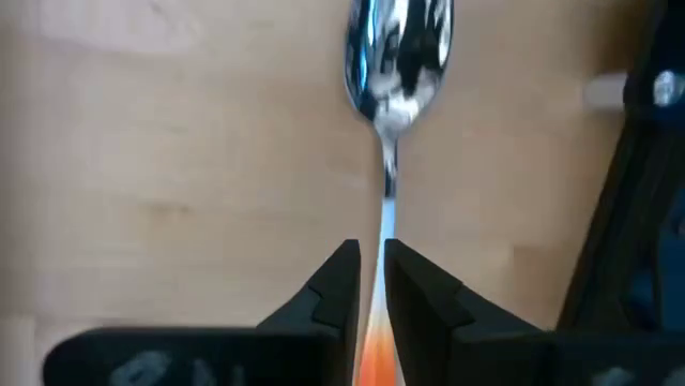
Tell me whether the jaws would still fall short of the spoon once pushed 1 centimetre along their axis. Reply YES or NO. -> YES
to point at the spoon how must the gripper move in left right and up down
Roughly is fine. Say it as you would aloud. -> one centimetre right, seven centimetres up
